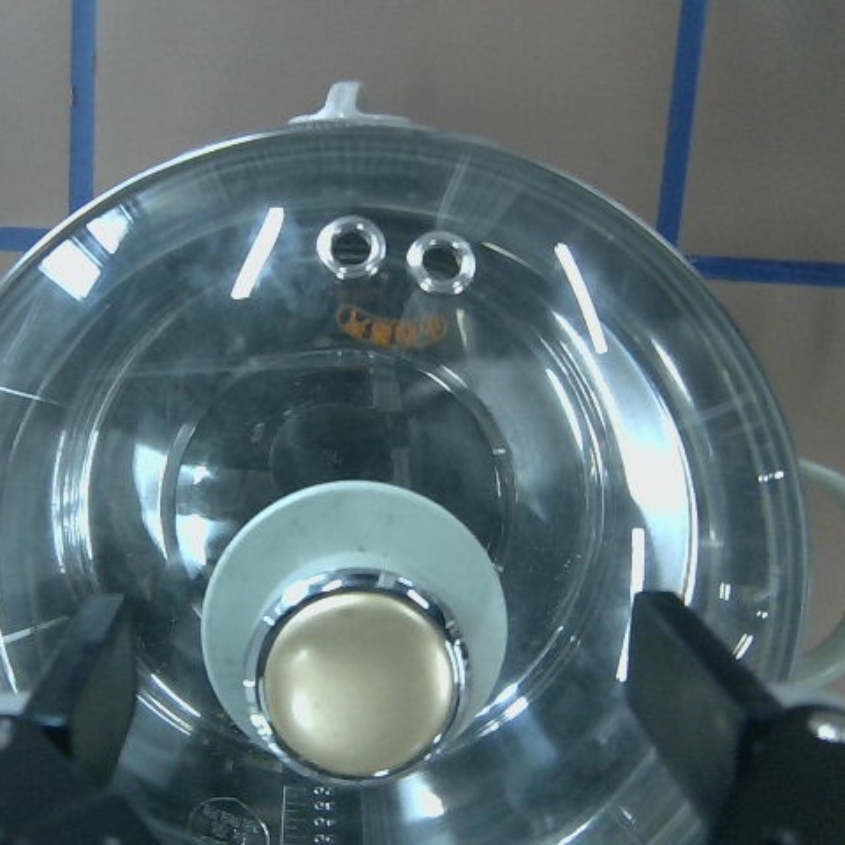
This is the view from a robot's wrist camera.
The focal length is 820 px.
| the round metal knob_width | 30 mm |
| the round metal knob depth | 130 mm |
